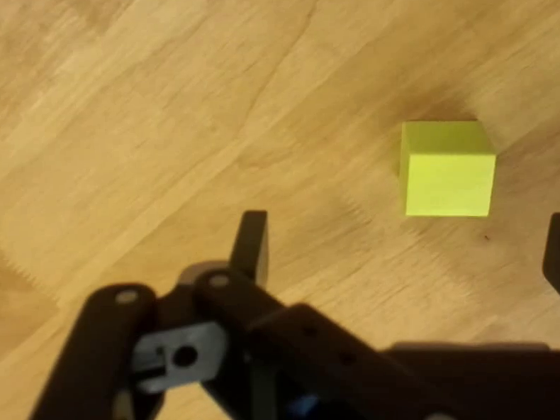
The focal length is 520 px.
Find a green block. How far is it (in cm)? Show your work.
Position in the image: (445, 147)
Edge pixels: (448, 122), (448, 216)
Size in pixels = 216 - 122 = 94 px
Actual size ≈ 4.0 cm
Depth = focal length * actual size / size in pixels = 520 * 4.0 / 94 = 22.1 cm
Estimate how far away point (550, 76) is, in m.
0.220
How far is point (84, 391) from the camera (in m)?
0.083
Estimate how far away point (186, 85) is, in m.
0.228
